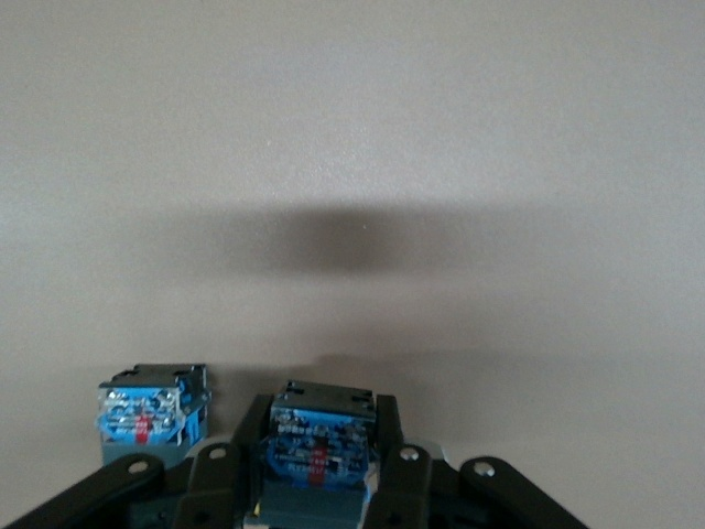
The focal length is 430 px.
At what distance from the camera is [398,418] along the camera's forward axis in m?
0.14

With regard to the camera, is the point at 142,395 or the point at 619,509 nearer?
the point at 142,395

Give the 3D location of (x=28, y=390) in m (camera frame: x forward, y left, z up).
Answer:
(0.194, 0.150, -0.057)

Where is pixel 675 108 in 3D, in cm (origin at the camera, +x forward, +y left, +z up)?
(17.5, -13.3, 6.5)

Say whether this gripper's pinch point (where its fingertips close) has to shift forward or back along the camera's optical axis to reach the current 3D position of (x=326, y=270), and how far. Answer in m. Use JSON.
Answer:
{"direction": "forward", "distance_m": 0.021}

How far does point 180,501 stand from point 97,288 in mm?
130

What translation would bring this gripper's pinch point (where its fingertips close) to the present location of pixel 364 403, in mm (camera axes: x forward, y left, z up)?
(-20, -14, 13)

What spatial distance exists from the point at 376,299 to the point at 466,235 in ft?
0.16

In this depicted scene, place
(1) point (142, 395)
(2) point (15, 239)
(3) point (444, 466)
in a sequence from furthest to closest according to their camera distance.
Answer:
1. (2) point (15, 239)
2. (1) point (142, 395)
3. (3) point (444, 466)

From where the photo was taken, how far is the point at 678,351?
0.19 metres

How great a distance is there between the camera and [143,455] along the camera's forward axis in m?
0.11

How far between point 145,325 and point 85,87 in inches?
4.10

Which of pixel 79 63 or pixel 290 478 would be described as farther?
pixel 79 63

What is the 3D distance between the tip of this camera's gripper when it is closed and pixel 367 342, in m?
0.04

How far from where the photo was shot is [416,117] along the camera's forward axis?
0.581ft

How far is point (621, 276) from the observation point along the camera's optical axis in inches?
7.23

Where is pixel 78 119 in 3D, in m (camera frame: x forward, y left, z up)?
(0.179, 0.117, 0.062)

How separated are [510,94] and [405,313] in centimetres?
10.2

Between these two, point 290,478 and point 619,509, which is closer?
point 290,478

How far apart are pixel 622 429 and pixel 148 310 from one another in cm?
22.0

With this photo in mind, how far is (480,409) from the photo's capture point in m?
0.19

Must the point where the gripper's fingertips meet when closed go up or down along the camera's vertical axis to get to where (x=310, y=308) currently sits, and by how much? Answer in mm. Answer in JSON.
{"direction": "up", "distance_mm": 41}

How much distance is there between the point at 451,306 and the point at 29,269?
0.613ft

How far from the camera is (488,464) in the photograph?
107 mm

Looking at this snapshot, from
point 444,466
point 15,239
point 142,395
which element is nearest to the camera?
point 444,466

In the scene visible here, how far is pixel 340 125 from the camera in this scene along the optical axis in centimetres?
17.8

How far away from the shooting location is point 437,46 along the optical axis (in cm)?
17.4
